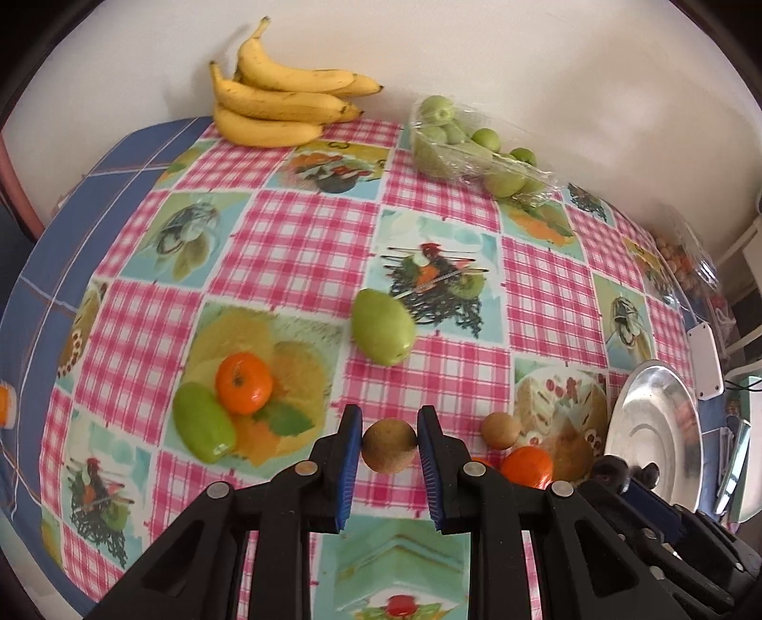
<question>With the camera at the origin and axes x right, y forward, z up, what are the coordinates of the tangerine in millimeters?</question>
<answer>(-82, 155, -28)</answer>
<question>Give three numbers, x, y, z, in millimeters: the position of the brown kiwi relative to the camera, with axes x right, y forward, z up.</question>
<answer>(1, 116, -45)</answer>
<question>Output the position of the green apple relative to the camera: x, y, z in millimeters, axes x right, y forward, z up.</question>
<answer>(-2, 174, 5)</answer>
